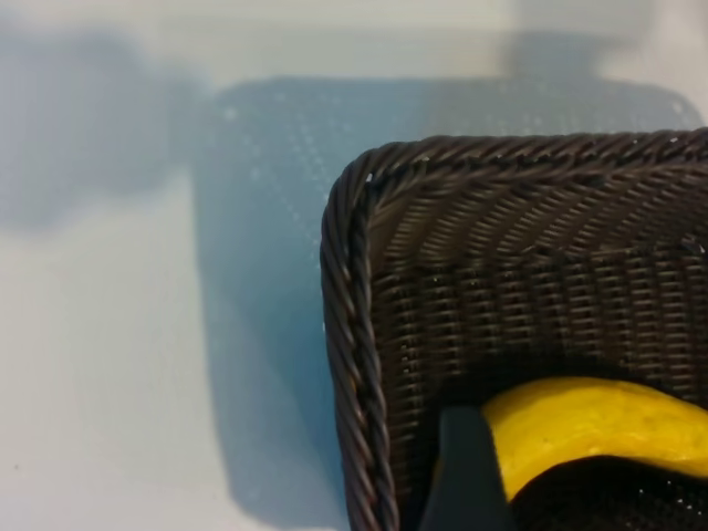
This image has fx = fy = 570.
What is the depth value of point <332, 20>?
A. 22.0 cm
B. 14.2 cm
A
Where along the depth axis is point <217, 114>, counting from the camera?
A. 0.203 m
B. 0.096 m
A
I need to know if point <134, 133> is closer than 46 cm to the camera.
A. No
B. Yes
B
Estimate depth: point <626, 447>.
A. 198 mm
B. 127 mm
A
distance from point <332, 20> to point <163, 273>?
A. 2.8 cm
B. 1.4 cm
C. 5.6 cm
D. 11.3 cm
D
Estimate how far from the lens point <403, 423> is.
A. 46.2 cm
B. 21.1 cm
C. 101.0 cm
B
